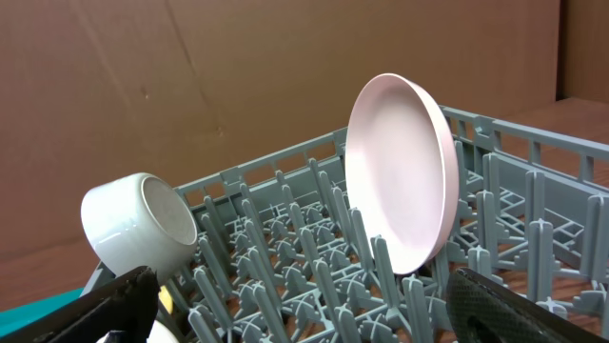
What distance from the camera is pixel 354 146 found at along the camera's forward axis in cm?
37.6

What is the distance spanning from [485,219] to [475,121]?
188 millimetres

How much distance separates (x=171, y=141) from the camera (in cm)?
61.1

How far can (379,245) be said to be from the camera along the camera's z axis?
0.860ft

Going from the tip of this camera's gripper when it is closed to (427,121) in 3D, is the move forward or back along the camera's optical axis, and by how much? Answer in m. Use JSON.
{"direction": "forward", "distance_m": 0.153}

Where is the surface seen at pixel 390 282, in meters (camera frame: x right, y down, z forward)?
(0.081, 0.103, 0.282)

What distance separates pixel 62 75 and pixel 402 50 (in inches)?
24.49

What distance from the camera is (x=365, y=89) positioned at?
319 mm

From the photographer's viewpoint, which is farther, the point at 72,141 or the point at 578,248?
the point at 72,141

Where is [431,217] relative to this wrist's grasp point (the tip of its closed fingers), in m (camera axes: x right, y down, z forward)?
(0.107, 0.004, 0.158)

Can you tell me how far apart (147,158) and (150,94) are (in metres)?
0.130

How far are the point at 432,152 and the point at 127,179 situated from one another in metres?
0.277

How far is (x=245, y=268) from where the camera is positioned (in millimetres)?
395

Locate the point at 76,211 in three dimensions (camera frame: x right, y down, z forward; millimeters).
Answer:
(-484, 90, 658)

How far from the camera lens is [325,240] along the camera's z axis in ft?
1.363

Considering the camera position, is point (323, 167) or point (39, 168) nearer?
point (323, 167)

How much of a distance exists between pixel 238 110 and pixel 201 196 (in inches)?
7.40

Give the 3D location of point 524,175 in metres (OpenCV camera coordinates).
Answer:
(0.252, 0.006, 0.346)

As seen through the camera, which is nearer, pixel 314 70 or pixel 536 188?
pixel 536 188

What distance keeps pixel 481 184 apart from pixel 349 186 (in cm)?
18.5

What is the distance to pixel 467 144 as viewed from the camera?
44.0 cm

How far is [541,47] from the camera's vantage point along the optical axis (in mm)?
587

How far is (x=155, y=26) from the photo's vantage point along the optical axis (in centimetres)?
52.9

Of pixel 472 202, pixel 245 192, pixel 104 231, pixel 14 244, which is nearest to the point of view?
pixel 104 231

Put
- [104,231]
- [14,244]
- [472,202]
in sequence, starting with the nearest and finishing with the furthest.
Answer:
[104,231], [472,202], [14,244]

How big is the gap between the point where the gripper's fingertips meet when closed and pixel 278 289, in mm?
294

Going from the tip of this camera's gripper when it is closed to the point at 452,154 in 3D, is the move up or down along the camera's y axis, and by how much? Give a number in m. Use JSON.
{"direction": "up", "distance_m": 0.046}
